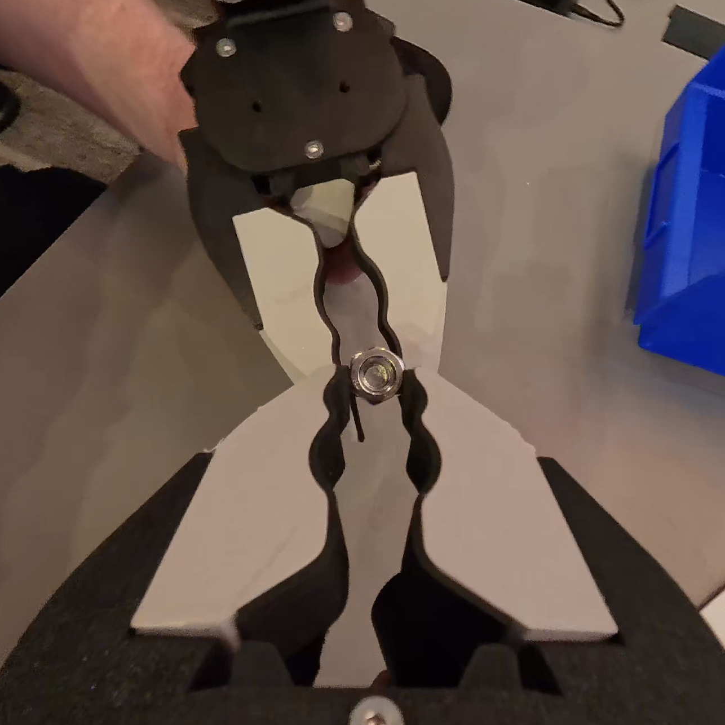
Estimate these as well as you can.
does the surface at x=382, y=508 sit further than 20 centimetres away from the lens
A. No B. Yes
B. Yes
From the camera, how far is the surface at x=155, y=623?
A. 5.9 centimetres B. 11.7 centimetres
A. 5.9 centimetres
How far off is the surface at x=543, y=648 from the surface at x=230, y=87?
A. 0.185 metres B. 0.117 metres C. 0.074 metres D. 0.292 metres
A. 0.185 metres
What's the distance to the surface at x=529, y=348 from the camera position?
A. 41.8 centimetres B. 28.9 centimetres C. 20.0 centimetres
B. 28.9 centimetres
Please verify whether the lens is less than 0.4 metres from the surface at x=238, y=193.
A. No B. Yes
B. Yes
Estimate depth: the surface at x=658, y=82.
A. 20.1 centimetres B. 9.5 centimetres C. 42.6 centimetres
C. 42.6 centimetres
